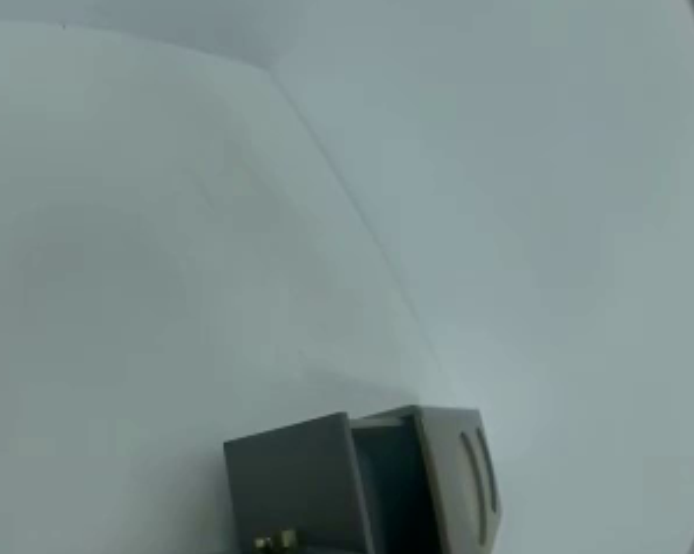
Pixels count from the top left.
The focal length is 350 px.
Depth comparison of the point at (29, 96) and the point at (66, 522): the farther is the point at (29, 96).
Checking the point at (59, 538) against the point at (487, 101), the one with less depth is the point at (59, 538).
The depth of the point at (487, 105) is 45.9 centimeters.
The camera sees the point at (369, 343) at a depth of 34.4 centimeters.
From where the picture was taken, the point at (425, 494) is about 15.3 centimeters away.
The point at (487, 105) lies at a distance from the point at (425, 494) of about 47.0 centimeters.
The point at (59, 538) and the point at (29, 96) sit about 18.9 centimeters from each other.
